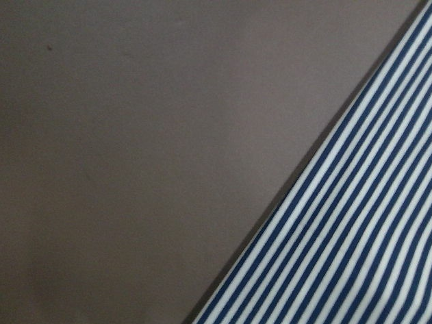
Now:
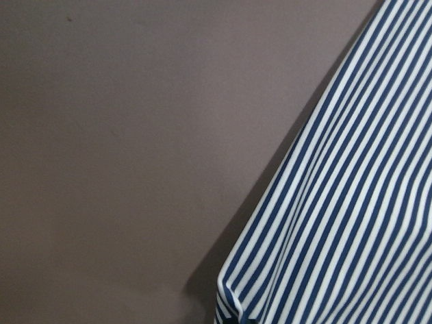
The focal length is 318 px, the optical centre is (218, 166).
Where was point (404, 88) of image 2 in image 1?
[421, 141]
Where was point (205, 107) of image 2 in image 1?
[192, 152]
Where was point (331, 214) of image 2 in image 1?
[331, 285]
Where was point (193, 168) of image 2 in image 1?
[174, 222]
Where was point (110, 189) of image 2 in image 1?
[79, 241]
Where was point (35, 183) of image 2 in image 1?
out of view
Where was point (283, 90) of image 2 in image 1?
[282, 137]
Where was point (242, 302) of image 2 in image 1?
out of view
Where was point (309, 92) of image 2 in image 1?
[311, 141]
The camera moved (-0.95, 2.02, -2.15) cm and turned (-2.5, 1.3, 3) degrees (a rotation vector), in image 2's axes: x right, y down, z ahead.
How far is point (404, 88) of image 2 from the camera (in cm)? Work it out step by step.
In image 1: (421, 141)
Lens distortion: small
Corrected for the turn = (421, 141) rotated by (2.5, -1.3, -3) degrees = (410, 117)
Shift in y = 117 - 88 = 29 px
Pixels from centre = 117 - 166 = -49 px
Depth = (focal length × move down - pixels from centre × move ahead) / shift = (318 × 2.02 - (-49) × (-2.15)) / 29 = (642.36 - 105.35) / 29 = 537.01 / 29 = 18.5 cm
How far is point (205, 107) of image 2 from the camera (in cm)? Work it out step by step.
In image 1: (192, 152)
Lens distortion: small
Corrected for the turn = (192, 152) rotated by (2.5, -1.3, -3) degrees = (184, 140)
Shift in y = 140 - 107 = 33 px
Pixels from centre = 140 - 166 = -26 px
Depth = (focal length × move down - pixels from centre × move ahead) / shift = (318 × 2.02 - (-26) × (-2.15)) / 33 = (642.36 - 55.9) / 33 = 586.46 / 33 = 17.8 cm
